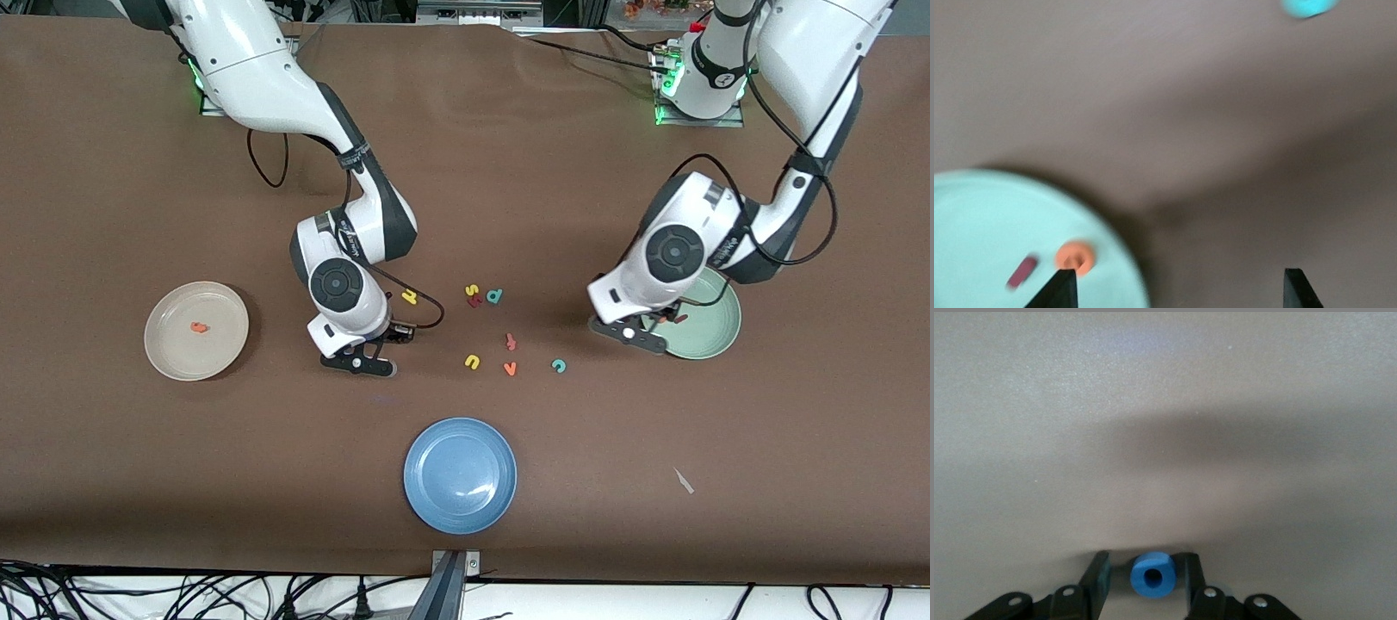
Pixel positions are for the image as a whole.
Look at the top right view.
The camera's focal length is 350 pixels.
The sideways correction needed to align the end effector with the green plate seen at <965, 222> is 5.9 in left.
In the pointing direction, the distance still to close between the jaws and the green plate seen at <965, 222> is 2.8 in.
